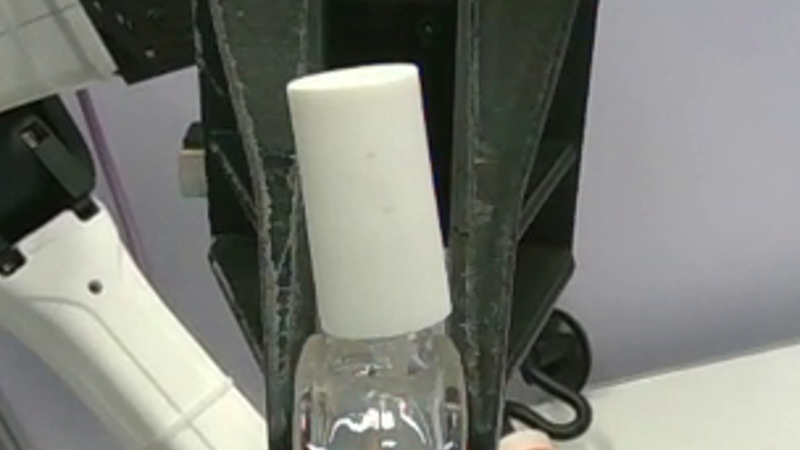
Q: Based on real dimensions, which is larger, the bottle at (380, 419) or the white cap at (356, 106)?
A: the bottle
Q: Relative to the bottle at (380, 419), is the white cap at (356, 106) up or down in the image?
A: up
